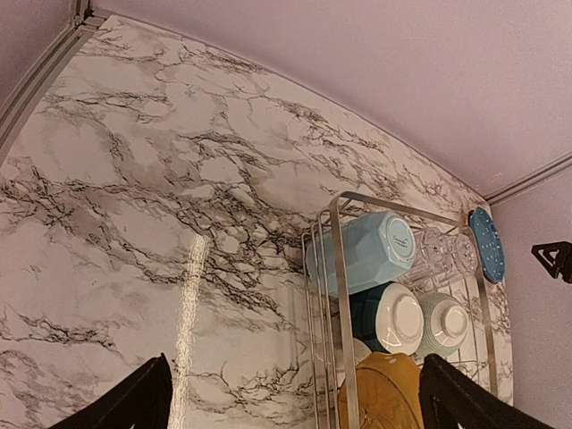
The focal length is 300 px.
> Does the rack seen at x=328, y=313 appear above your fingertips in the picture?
Yes.
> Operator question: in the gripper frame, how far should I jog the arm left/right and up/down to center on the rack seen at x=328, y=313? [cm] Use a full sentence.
In the gripper frame, pointing the fingers straight at the rack seen at x=328, y=313 calls for a shift of 3.6 cm to the right and 12.6 cm down.
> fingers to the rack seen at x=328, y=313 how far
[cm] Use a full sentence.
The gap from the gripper tips to the rack is around 21.6 cm.
